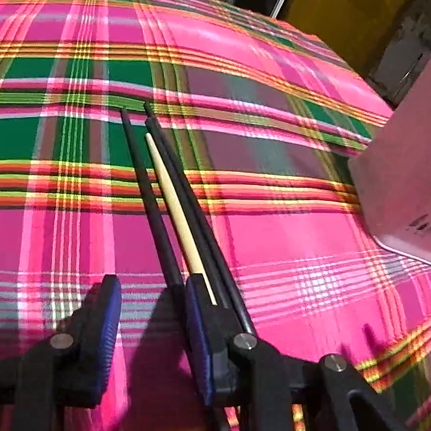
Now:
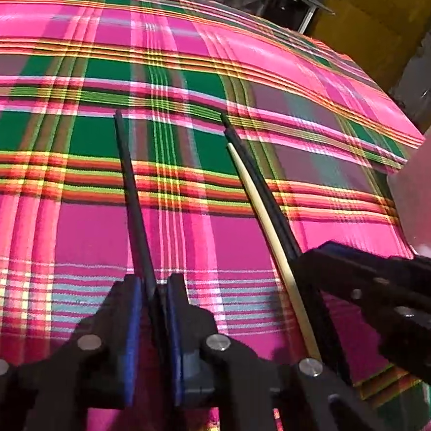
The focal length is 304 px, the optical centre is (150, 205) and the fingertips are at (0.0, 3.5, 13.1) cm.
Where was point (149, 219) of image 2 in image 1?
[44, 220]
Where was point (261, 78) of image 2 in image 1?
[200, 62]
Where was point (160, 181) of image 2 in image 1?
[61, 180]
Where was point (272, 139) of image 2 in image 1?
[202, 126]
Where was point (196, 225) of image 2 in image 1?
[95, 225]
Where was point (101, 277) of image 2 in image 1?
out of view
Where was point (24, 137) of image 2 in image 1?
out of view
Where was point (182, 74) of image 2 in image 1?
[107, 64]
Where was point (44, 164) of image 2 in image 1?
out of view
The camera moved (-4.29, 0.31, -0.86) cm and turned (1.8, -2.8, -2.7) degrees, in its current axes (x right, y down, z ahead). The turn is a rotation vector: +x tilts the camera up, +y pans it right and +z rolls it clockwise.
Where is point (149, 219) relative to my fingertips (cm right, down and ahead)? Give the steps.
Same point in image 1: (44, 220)
Lens distortion: small
Without the rotation = (44, 220) rotated by (-1.8, 2.8, 2.7) degrees = (59, 225)
Disparity in x = 59 - 149 = -90 px
Pixels from centre = 59 - 150 = -91 px
Depth = (focal length * move right - pixels from centre * move ahead) / disparity = (304 * (-4.29) - (-91) * (-0.86)) / (-90) = (-1304.16 - 78.26) / (-90) = -1382.42 / (-90) = 15.4 cm
Right of the camera = (x - centre x) * depth / focal length = (149 - 150) * 15.4 / 304 = -0.1 cm
Down from the camera = (y - centre y) * depth / focal length = (219 - 205) * 15.4 / 304 = 0.7 cm
Offset = (right, down, depth) - fingertips = (-0.1, 0.7, 15.4) - (0.0, 3.5, 13.1) = (-0.1, -2.8, 2.3) cm
Between the fingers? no
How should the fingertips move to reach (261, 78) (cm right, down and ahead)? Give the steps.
Same point in image 1: (200, 62)
Lens distortion: too large to triangulate
Depth ~ 25.9 cm
Right of the camera ~ 10.6 cm
Down from the camera ~ -12.1 cm
Offset = (right, down, depth) - fingertips = (10.6, -12.1, 25.9) - (0.0, 3.5, 13.1) = (10.6, -15.6, 12.8) cm
Between the fingers? no
